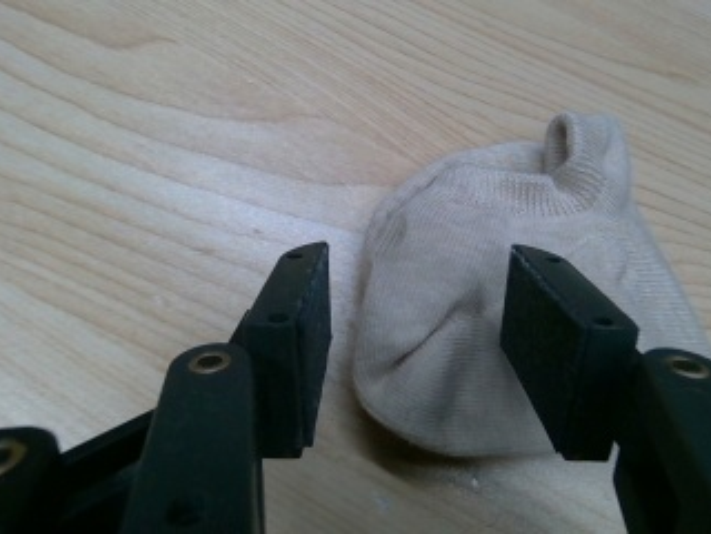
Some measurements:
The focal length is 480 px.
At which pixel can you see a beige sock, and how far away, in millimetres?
487,323, 102 millimetres

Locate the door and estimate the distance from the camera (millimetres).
not found

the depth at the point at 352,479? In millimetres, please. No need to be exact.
110 millimetres

